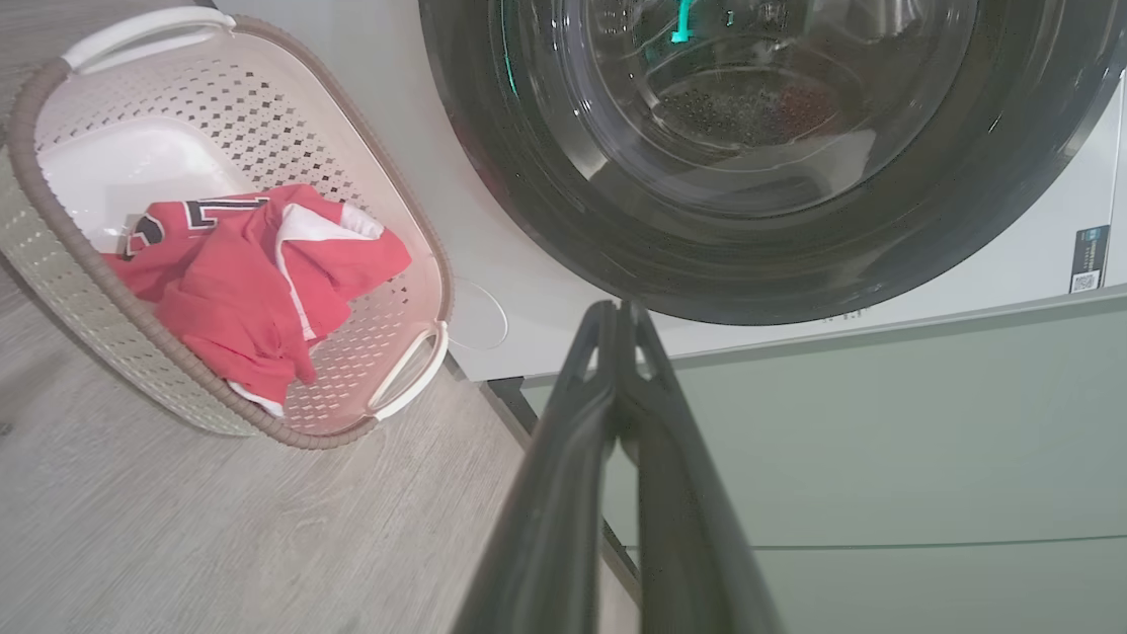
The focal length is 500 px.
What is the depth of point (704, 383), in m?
0.626
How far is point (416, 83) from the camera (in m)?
0.459
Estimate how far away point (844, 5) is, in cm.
38.1
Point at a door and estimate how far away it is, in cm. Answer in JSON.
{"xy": [1048, 108], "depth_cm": 33.7}
